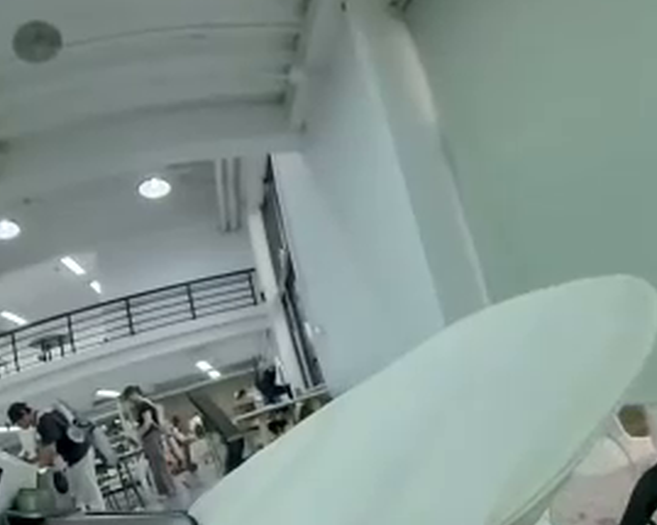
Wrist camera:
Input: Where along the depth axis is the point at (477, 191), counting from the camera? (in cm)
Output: 121.6 cm.
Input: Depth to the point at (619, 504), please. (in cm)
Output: 55.2 cm.
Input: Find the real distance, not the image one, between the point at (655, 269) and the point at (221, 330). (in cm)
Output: About 723.8 cm apart.
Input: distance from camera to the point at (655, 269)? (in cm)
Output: It's 58.9 cm away.
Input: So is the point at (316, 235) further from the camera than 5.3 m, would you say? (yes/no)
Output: no
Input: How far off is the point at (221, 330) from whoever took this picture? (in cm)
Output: That's 719.1 cm.
